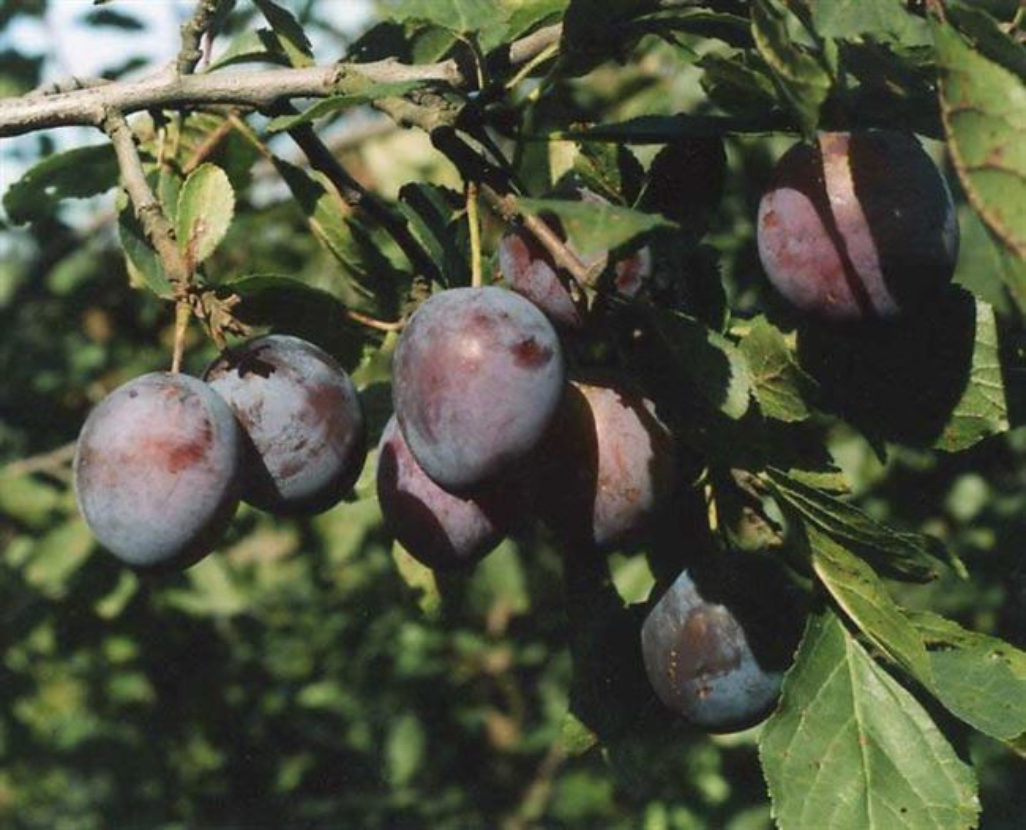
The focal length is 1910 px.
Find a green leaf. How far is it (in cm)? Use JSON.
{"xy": [671, 130], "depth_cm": 38.9}
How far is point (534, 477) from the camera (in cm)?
41.5
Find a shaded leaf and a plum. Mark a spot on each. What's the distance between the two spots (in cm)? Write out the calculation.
Shaded leaf: pixel (859, 529), depth ~ 40.2 cm
Plum: pixel (475, 384), depth ~ 37.8 cm
Difference in the image plane ~ 8.6 cm
Depth difference = 40.2 - 37.8 = 2.4 cm
Straight-line distance = sqrt(difference in the image plane**2 + depth difference**2) = sqrt(8.6**2 + 2.4**2) = 8.9 cm
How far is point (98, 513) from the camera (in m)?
0.401
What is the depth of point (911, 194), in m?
0.378
